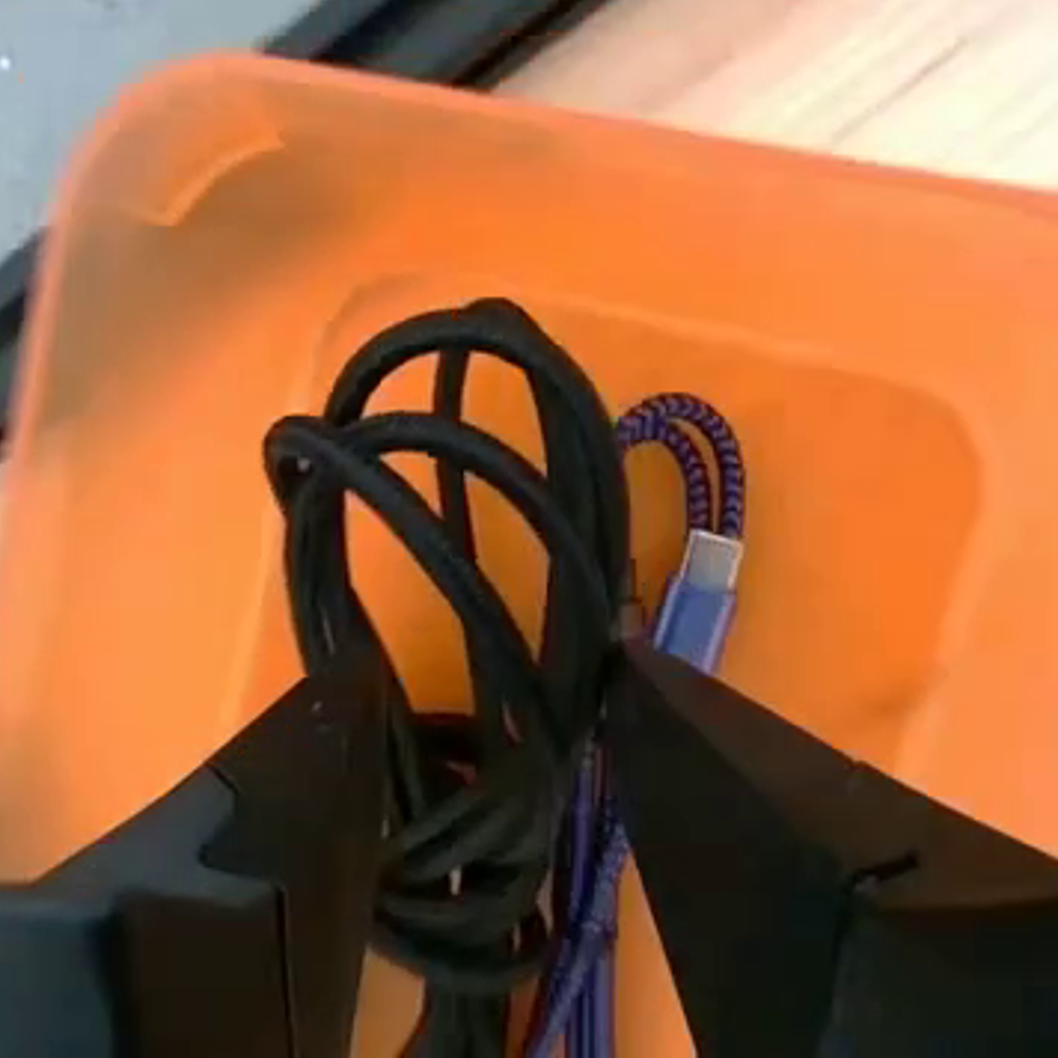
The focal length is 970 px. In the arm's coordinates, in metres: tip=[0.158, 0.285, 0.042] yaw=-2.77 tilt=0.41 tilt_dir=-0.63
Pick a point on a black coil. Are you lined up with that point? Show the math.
Black coil: at (465, 836)
Where the gripper would land: (510, 688)
Error right in the image ≈ -0.007 m
Error up in the image ≈ -0.021 m
Image right, in the arm's axes = (cos(yaw), sin(yaw)) = (cos(-2.77), sin(-2.77)) = (-0.932, -0.363)
Image up, in the arm's axes = (-sin(yaw), cos(yaw)) = (0.363, -0.932)
Move = error right × image right + error up × image up = -0.007 × (-0.932, -0.363) + (-0.021) × (0.363, -0.932) = (-0.001, 0.022) m
New position = tip + move = (0.158, 0.285) + (-0.001, 0.022) = (0.157, 0.307) m
Length of the move = √((-0.001)² + 0.022²) = 0.022 m
Lined up (within 0.02 m)? 0.022 ≥ 0.02, so no
